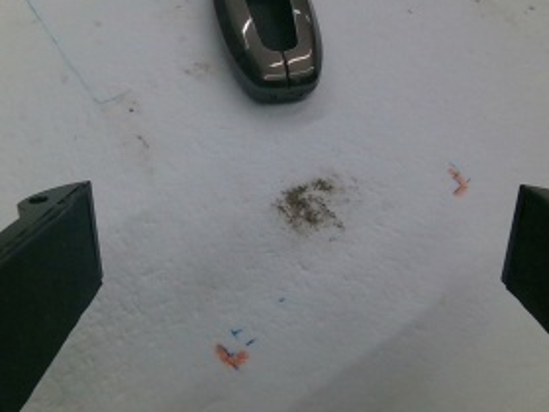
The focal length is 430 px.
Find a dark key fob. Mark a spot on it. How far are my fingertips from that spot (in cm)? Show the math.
Where the fingertips would meet: at (295, 205), depth ≈ 11.4 cm
Dark key fob: at (265, 16), depth ≈ 17.1 cm
Ahead = object depth - fingertip depth = 17.1 - 11.4 = 5.7 cm
Right of the fingertips ≈ -0.7 cm
Down from the fingertips ≈ -7.2 cm
Straight-line distance = √(ahead² + right² + down²) = √(5.7² + (-0.7)² + (-7.2)²) = 9.2 cm
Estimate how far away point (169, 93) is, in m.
0.169
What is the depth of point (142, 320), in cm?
12.4
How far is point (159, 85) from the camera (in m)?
0.171
